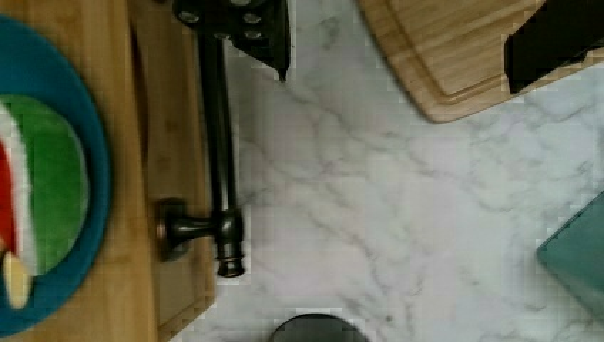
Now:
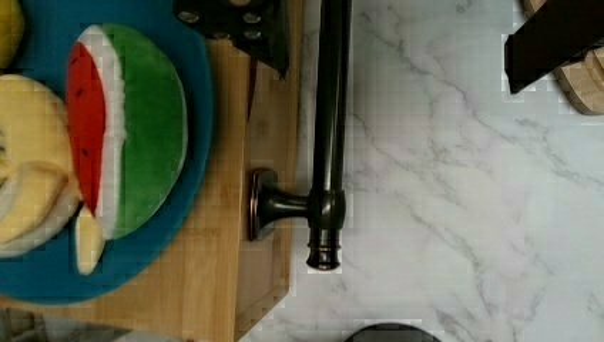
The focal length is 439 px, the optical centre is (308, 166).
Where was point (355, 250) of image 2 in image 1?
[267, 256]
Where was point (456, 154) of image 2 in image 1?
[340, 165]
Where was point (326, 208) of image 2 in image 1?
[226, 226]
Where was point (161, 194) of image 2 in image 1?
[72, 232]
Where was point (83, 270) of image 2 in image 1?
[16, 304]
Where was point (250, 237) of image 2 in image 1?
[161, 259]
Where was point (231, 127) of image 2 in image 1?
[130, 169]
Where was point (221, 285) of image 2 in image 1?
[137, 303]
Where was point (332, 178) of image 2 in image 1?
[229, 200]
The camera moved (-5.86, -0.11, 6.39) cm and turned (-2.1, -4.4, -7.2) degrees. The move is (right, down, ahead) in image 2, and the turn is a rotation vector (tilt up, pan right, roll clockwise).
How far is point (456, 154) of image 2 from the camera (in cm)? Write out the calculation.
Match in image 1: (340, 165)
Lens distortion: small
Corrected for the turn = (340, 165) rotated by (2.1, 4.4, 7.2) degrees = (375, 155)
Parallax in x = 375 − 456 = -81 px
Pixels from centre = 375 − 308 = 67 px
Depth = (focal length × move right − pixels from centre × move ahead) / parallax = (439 × (-5.86) − 67 × 6.39) / (-81) = (-2572.54 − 428.13) / (-81) = -3000.67 / (-81) = 37.0 cm
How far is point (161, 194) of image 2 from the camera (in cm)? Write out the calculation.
Match in image 1: (72, 232)
Lens distortion: small
Corrected for the turn = (72, 232) rotated by (2.1, 4.4, 7.2) degrees = (109, 187)
Parallax in x = 109 − 161 = -52 px
Pixels from centre = 109 − 308 = -199 px
Depth = (focal length × move right − pixels from centre × move ahead) / parallax = (439 × (-5.86) − (-199) × 6.39) / (-52) = (-2572.54 − (-1271.61)) / (-52) = -1300.93 / (-52) = 25.0 cm
